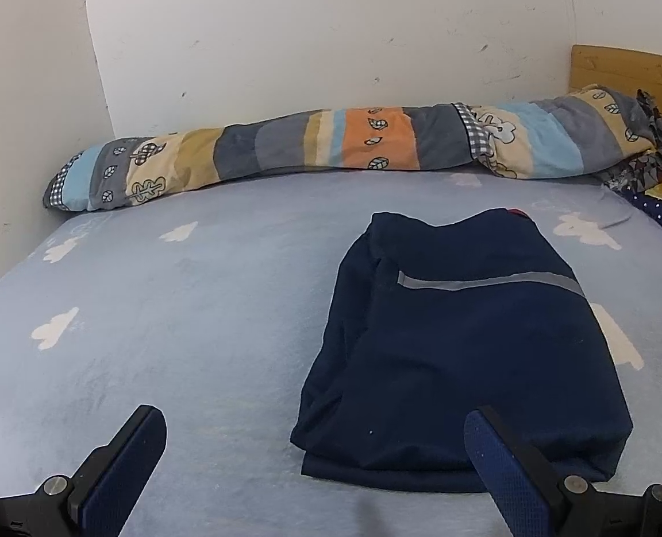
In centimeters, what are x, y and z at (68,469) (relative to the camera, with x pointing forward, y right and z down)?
(22.4, -24.9, 18.3)

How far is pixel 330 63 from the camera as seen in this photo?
3.792 feet

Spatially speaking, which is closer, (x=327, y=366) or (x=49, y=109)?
(x=327, y=366)

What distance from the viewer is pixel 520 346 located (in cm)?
25.5

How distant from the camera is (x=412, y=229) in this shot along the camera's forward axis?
1.333ft

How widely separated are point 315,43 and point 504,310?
121.4cm

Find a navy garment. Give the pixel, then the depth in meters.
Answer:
(463,346), 0.267 meters

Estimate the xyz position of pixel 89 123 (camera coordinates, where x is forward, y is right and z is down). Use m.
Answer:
(1.084, -0.941, -0.611)

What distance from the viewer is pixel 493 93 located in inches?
46.49

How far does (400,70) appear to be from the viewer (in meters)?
1.161

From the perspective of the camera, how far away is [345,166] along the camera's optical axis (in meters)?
0.815

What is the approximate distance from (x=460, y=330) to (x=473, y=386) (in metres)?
0.055

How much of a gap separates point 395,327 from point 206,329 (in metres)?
0.222

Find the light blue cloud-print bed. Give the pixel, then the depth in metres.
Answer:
(181,323), 0.397 metres

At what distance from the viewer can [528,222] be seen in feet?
1.402

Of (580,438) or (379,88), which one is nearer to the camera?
(580,438)

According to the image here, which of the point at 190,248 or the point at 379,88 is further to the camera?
the point at 379,88

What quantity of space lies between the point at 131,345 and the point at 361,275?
28.2cm

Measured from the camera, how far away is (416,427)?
21.6 centimetres
